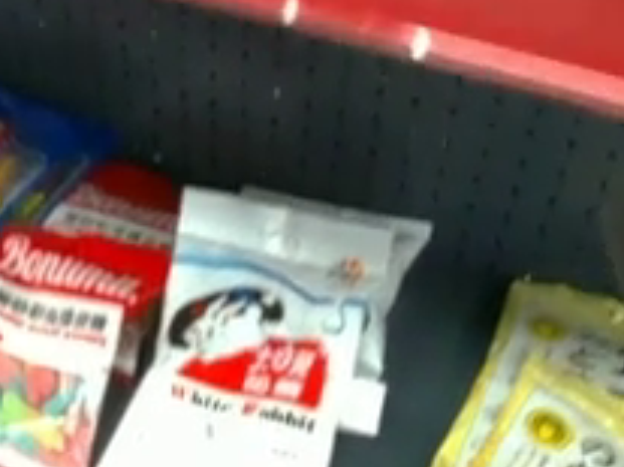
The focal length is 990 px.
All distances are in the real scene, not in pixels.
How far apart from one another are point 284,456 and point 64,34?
1.213 feet

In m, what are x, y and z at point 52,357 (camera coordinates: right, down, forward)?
(-0.164, 0.079, 0.607)

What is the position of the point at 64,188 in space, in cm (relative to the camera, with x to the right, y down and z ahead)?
(-19.1, -3.4, 74.4)

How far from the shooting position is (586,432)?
0.61 meters

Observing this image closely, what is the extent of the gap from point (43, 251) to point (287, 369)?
0.19 meters

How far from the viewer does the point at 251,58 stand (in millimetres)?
691

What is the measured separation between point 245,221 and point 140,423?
157 mm

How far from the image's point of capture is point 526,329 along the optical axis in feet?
2.22

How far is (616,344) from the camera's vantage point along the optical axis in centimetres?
67.5

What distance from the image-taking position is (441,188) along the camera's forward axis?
709 millimetres

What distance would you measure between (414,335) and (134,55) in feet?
0.94

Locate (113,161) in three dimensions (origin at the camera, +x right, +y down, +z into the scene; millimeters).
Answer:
(-162, -58, 789)

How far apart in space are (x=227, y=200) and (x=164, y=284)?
73 millimetres

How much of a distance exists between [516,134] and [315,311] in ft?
0.56

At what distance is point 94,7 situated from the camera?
0.71 meters

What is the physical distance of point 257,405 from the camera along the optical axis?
589 mm

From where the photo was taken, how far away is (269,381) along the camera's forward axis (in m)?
0.60

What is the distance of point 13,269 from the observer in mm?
644
